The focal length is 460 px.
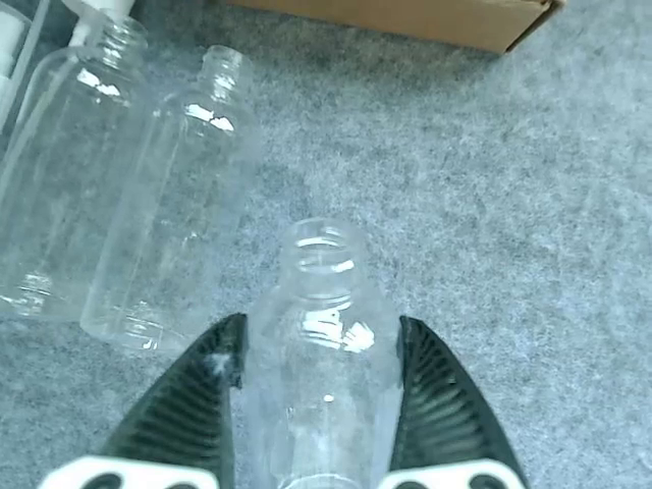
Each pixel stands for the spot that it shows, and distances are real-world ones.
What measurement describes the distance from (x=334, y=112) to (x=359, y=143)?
0.017 m

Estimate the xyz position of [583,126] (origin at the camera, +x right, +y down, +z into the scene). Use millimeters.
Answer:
(107, -51, 200)

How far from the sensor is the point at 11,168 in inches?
7.39

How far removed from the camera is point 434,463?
0.080 metres

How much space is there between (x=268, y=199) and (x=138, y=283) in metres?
0.064

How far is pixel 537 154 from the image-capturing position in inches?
7.83

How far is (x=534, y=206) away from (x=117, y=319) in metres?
0.181

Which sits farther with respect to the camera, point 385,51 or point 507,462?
point 385,51

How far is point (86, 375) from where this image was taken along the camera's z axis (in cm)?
18.8

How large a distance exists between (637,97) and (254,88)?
0.167 metres

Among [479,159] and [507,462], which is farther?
[479,159]

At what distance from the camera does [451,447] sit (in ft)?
0.269

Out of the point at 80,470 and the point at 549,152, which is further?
the point at 549,152

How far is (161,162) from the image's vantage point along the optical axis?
0.626 ft

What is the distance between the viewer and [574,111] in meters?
0.200

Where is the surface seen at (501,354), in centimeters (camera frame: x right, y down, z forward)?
(7.1, 4.7, 19.8)

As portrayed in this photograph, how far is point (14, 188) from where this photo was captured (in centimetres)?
18.8
